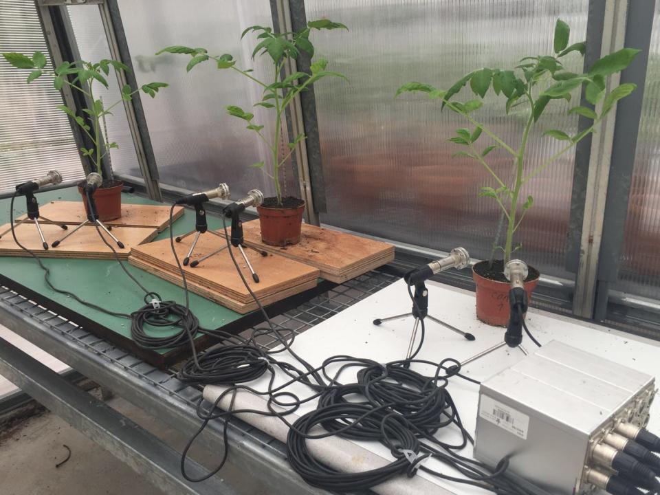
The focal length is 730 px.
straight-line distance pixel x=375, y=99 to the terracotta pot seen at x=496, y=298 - 0.55 m
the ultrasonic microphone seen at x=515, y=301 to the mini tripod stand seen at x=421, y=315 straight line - 0.19 m
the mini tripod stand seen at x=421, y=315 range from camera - 1.25 m
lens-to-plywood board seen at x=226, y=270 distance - 1.52 m
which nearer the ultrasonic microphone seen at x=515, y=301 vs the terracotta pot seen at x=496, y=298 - The ultrasonic microphone
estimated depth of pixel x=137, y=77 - 2.21 m
